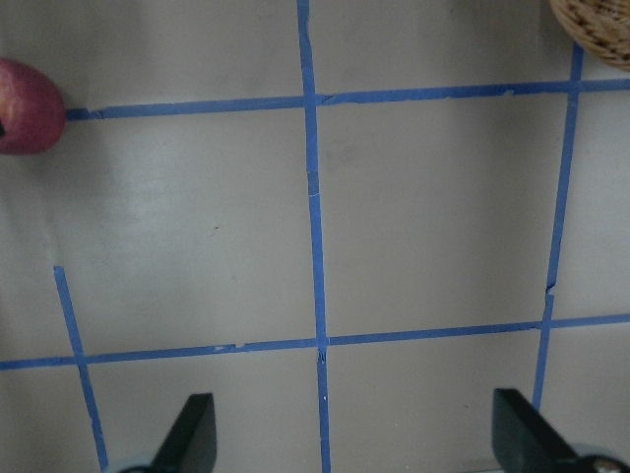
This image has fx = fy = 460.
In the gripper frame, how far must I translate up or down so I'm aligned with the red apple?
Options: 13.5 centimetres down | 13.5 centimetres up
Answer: 13.5 centimetres up
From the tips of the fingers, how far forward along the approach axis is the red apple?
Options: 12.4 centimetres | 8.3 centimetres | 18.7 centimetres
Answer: 18.7 centimetres
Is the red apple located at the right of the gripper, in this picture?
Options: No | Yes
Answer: No
